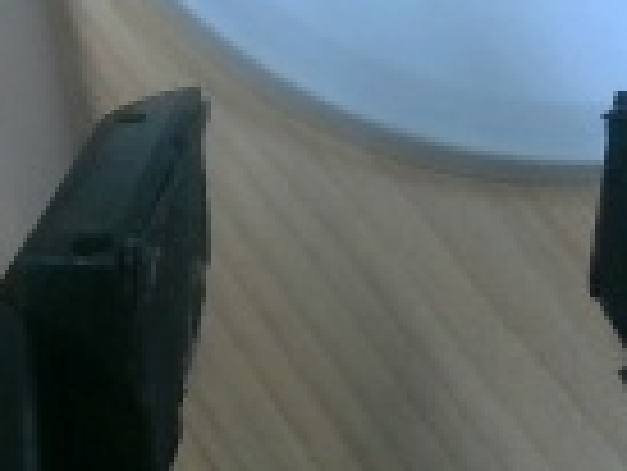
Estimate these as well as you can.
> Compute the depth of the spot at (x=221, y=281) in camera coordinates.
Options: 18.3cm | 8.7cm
18.3cm
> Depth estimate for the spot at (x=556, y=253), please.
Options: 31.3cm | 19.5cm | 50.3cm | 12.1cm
19.5cm
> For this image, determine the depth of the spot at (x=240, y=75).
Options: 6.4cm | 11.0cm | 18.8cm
18.8cm
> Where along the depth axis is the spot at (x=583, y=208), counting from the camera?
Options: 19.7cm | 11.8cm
19.7cm
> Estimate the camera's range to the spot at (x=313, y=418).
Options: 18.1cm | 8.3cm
18.1cm
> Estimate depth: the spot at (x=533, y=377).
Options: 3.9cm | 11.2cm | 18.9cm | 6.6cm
18.9cm
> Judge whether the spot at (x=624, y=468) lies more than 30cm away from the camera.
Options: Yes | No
No
